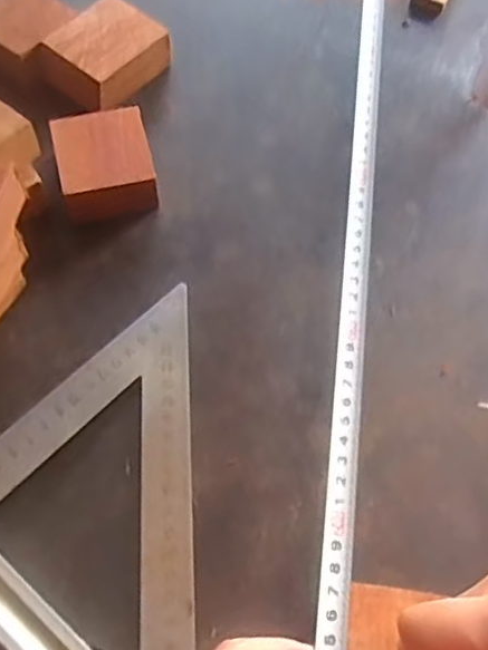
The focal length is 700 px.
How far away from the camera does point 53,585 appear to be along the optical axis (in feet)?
1.097

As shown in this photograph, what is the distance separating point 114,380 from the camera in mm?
378

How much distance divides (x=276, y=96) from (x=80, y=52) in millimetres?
131

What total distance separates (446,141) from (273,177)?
0.125m

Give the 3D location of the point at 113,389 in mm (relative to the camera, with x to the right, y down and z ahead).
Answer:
(-70, 35, 376)

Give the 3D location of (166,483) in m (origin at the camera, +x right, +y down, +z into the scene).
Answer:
(-0.039, 0.081, 0.357)

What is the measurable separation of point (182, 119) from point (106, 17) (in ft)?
0.281

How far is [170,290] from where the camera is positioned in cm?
41.2

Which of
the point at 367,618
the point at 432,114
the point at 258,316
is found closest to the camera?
the point at 367,618

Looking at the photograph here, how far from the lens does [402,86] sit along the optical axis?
493 millimetres

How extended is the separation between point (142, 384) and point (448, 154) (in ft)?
0.844

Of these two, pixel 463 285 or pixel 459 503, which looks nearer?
pixel 459 503

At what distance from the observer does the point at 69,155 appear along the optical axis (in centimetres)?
42.0

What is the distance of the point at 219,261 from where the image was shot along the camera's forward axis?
0.421m

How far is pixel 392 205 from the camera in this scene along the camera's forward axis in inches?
17.50

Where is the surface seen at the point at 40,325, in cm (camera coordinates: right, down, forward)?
(-11.4, 0.0, 39.6)

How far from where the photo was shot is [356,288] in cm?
37.7

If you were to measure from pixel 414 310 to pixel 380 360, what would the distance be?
0.135 ft

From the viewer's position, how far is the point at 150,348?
39.2cm

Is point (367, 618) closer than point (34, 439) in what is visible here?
Yes

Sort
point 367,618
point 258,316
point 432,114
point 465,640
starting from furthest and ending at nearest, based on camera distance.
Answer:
point 432,114 → point 258,316 → point 367,618 → point 465,640

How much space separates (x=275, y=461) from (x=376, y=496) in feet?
0.182
